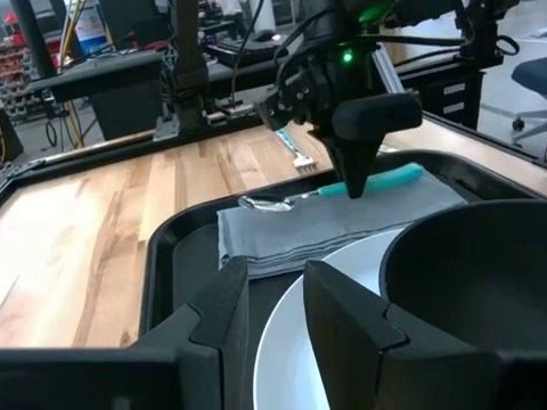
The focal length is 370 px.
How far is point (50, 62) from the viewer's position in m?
0.918

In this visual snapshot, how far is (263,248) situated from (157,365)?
32.2 cm

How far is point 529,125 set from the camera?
2.289 meters

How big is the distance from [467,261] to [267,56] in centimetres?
74.6

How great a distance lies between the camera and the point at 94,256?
40.9 centimetres

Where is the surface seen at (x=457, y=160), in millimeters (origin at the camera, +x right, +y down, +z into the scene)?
(199, -49, 418)

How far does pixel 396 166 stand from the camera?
0.446 meters

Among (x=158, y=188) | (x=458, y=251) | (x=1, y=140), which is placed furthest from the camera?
(x=1, y=140)

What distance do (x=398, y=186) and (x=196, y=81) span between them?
0.423 m

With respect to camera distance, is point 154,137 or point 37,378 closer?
point 37,378

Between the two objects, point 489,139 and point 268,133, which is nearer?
point 489,139

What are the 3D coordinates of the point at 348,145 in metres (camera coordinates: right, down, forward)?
(0.068, -0.055, 0.348)

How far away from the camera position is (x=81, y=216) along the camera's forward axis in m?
0.503

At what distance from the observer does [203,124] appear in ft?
2.289

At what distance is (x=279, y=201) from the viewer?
425mm

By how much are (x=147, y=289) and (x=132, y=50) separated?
3.134ft

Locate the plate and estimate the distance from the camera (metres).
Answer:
[287, 352], 0.237 metres

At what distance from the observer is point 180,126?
2.291 ft
